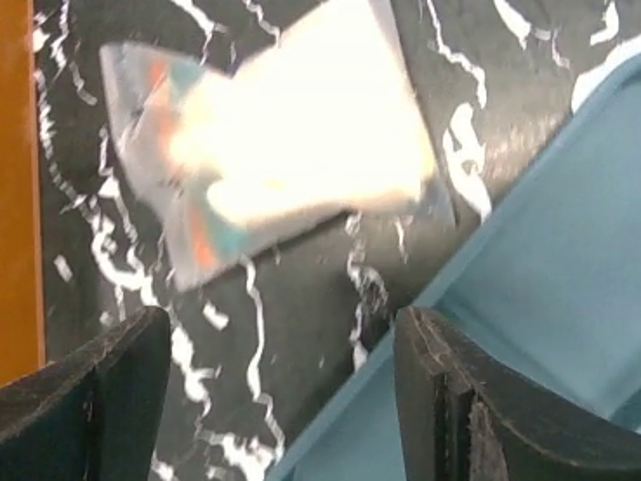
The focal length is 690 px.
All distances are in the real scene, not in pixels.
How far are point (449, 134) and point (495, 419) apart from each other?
17.5cm

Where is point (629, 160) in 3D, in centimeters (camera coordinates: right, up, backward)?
(10.4, 2.7, -22.9)

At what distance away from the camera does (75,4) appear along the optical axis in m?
0.27

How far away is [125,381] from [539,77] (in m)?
0.18

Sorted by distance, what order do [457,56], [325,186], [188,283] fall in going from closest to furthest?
1. [325,186]
2. [457,56]
3. [188,283]

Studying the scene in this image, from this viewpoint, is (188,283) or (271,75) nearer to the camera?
(271,75)

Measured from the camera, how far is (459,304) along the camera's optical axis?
0.803ft

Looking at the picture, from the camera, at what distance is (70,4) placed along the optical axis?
0.901 ft

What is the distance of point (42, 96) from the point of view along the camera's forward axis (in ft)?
0.92

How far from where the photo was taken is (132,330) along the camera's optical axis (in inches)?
4.79

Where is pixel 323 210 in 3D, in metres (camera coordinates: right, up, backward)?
(0.001, 0.010, -0.225)

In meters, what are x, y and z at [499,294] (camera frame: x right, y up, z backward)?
(0.063, -0.019, -0.241)

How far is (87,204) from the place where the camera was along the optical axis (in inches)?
10.90

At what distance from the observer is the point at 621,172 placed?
23.0cm

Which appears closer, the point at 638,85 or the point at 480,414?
the point at 480,414

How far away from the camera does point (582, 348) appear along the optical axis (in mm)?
235

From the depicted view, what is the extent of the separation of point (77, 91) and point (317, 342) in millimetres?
140

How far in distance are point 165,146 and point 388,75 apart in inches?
3.10

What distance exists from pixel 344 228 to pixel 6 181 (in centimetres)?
13.1

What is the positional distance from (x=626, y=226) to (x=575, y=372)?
53mm

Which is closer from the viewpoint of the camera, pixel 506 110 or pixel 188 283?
pixel 506 110

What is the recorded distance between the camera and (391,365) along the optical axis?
0.25 m

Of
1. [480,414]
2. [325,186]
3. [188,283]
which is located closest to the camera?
[480,414]
